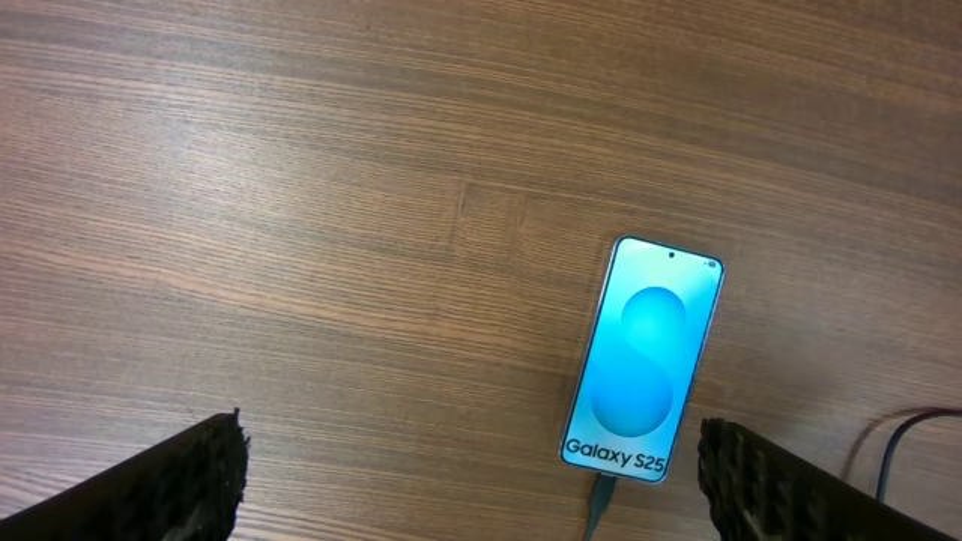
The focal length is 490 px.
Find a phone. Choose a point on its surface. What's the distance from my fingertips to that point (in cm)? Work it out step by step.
Where the fingertips would meet: at (476, 444), depth: about 9.5 cm
Phone: at (663, 280), depth: about 29.7 cm
Ahead = object depth - fingertip depth = 29.7 - 9.5 = 20.2 cm
Right of the fingertips: about 11.2 cm
Down from the fingertips: about -2.9 cm
Total distance = sqrt(ahead^2 + right^2 + down^2) = sqrt(20.2^2 + 11.2^2 + (-2.9)^2) = 23.3 cm
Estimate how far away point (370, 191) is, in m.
0.291
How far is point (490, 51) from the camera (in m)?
0.290
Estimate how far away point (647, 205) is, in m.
0.301
